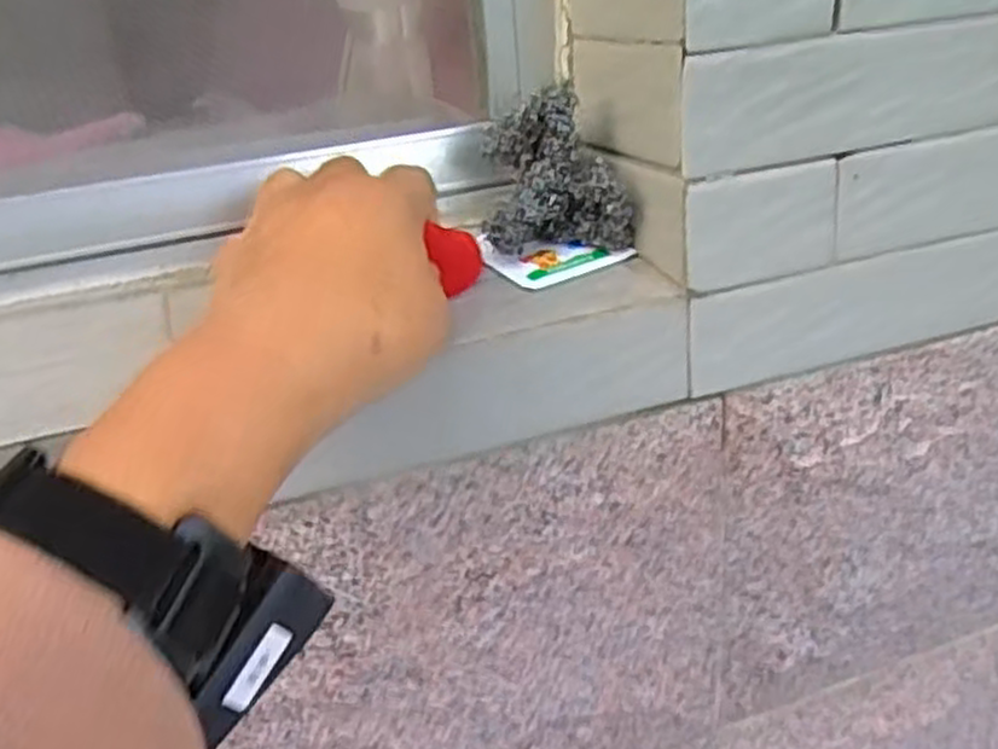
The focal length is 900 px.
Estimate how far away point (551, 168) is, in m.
0.36
